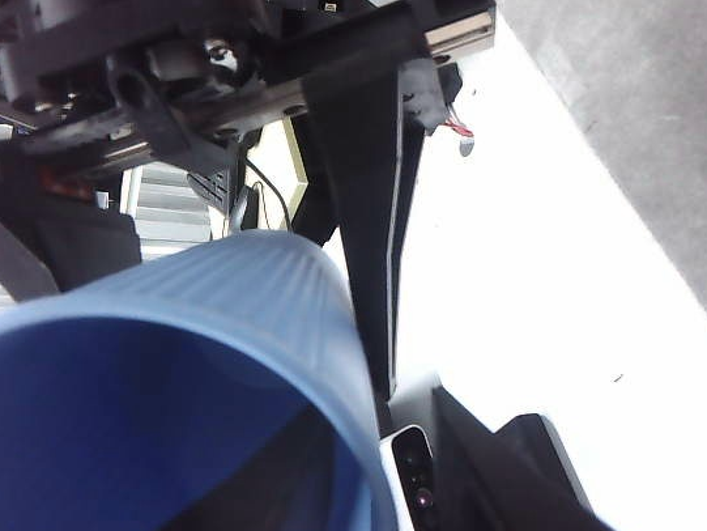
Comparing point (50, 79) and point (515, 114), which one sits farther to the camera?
point (515, 114)

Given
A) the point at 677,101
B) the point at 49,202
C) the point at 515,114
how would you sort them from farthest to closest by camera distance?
the point at 515,114 > the point at 677,101 > the point at 49,202

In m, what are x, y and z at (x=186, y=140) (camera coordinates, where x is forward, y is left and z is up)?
(0.134, 0.037, 0.028)

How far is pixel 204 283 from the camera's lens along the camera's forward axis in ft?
0.320

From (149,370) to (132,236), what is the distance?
0.059 meters

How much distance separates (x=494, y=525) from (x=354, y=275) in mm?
78

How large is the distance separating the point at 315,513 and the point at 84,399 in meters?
0.061

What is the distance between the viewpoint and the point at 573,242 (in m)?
0.335

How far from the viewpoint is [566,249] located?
0.339 metres

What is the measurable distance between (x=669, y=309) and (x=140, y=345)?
24.3cm

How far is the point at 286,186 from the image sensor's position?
0.777m

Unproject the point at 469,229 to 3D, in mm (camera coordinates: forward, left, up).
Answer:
(423, -84, 26)

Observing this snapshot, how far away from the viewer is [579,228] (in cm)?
33.1

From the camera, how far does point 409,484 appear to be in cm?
41.1

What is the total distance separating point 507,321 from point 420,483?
0.130 m

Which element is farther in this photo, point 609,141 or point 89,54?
point 609,141

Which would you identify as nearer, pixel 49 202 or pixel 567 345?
pixel 49 202

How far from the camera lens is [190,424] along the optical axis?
6.13 inches

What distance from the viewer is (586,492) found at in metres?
0.319

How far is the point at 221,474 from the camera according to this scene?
0.499 ft

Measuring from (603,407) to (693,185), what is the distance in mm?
123

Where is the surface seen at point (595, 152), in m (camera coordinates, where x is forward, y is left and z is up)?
(0.324, -0.134, 0.063)

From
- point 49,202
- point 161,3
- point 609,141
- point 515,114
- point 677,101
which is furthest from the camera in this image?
point 515,114
